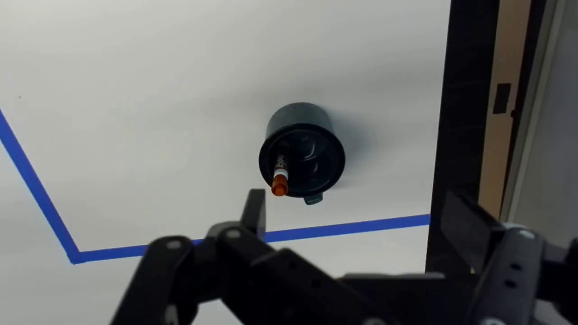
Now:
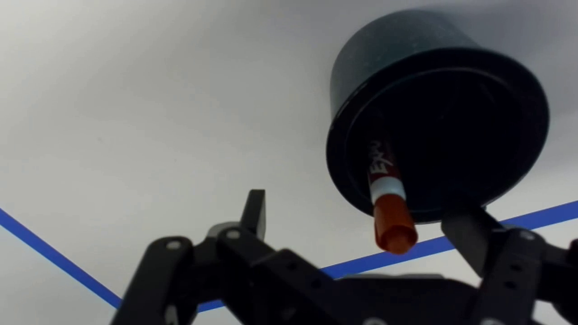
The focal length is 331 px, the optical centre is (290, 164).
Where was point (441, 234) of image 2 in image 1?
[307, 227]
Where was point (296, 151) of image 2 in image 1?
[240, 155]
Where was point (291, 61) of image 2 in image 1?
[252, 107]
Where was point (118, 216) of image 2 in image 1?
[107, 167]
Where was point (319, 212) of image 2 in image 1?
[242, 196]
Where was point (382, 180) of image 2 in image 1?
[280, 169]
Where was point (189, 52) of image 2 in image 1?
[201, 86]
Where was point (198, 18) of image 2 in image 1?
[213, 73]
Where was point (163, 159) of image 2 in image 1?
[158, 138]
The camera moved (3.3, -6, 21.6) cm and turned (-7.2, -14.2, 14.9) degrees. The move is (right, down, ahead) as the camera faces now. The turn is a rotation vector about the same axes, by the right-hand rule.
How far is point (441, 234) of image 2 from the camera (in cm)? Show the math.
In image 1: (307, 227)
Lens distortion: small
Without the rotation = (307, 227) rotated by (7.2, 14.2, -14.9) degrees = (401, 169)
Parallax in y = 169 - 234 = -65 px
Pixels from centre = 169 - 164 = 5 px
Depth = (focal length * move down - pixels from centre * move ahead) / parallax = (331 * (-6) - 5 * 21.6) / (-65) = (-1986 - 108) / (-65) = -2094 / (-65) = 32.2 cm
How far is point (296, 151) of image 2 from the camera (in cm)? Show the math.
In image 1: (240, 155)
Lens distortion: small
Without the rotation = (240, 155) rotated by (7.2, 14.2, -14.9) degrees = (316, 116)
Parallax in y = 116 - 151 = -35 px
Pixels from centre = 116 - 164 = -48 px
Depth = (focal length * move down - pixels from centre * move ahead) / parallax = (331 * (-6) - (-48) * 21.6) / (-35) = (-1986 - (-1036.8)) / (-35) = -949.2 / (-35) = 27.1 cm
